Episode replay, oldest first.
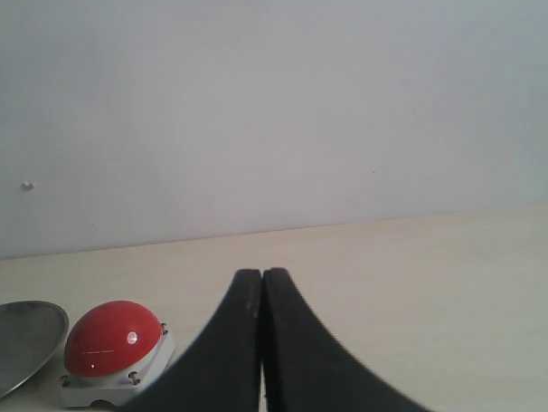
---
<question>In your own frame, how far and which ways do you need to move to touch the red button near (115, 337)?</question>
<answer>12.9 cm left, 20.6 cm down, 23.5 cm forward</answer>
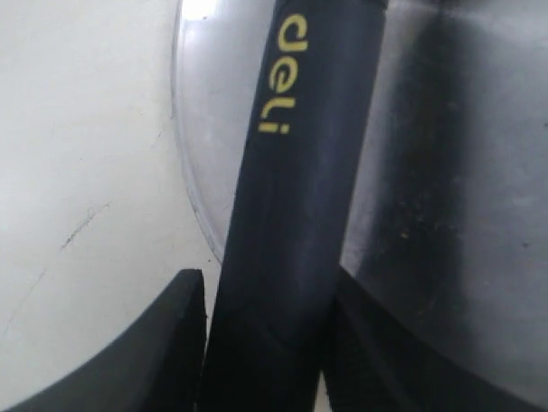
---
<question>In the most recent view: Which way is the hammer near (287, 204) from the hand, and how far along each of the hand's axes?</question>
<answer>0.5 cm right, 3.7 cm up, 1.7 cm back</answer>
